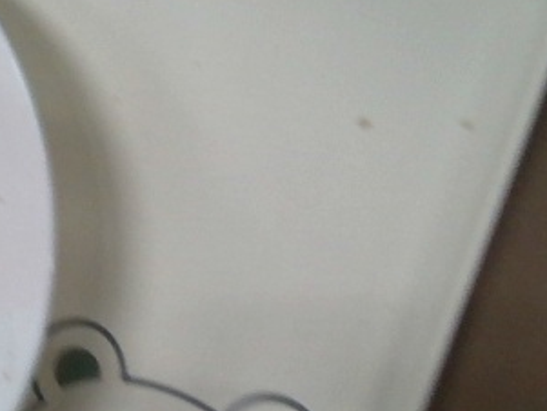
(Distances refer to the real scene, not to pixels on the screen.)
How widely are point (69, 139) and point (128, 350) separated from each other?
0.240 feet

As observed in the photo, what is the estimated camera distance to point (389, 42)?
0.709 ft

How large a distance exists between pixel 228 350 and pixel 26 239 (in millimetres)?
74

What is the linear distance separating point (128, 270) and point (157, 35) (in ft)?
0.249

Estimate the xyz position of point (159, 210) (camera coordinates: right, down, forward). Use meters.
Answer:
(-0.037, 0.002, 0.226)

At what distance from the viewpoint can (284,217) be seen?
219 millimetres

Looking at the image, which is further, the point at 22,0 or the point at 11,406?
the point at 22,0

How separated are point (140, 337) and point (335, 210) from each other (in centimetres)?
7.4

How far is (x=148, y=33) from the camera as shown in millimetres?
229

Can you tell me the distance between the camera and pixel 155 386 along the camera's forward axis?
0.223 m

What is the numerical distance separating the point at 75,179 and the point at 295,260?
7.8 centimetres

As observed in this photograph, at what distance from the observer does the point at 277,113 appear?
0.221 m

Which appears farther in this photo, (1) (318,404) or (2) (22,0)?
(2) (22,0)

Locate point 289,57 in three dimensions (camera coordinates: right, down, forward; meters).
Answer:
(0.004, -0.044, 0.221)

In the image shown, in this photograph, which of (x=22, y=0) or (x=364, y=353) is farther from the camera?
(x=22, y=0)

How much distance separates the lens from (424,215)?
212 mm

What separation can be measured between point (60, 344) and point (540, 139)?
0.160 metres

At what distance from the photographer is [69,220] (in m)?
0.231

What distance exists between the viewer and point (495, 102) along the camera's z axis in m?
0.210

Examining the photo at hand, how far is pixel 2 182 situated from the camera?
0.221m

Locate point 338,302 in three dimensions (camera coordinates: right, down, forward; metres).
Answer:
(0.019, 0.030, 0.214)
